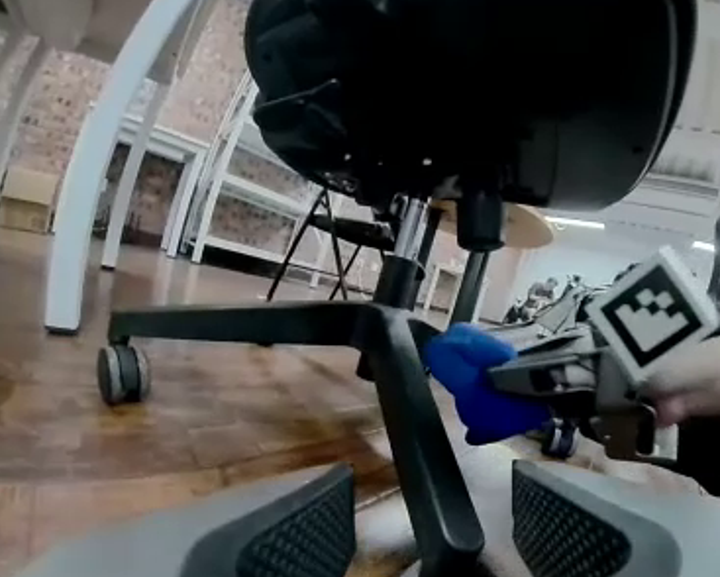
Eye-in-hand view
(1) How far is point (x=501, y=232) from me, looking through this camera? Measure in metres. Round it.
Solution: Approximately 0.35 m.
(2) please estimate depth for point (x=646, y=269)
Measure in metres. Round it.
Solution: Depth: 0.13 m.
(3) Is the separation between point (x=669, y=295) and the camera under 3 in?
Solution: Nope
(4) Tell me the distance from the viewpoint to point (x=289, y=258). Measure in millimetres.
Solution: Around 1271 mm.
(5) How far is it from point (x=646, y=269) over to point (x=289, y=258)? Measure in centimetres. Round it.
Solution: Around 124 cm.
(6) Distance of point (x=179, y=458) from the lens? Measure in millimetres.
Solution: Point (x=179, y=458) sits about 238 mm away.
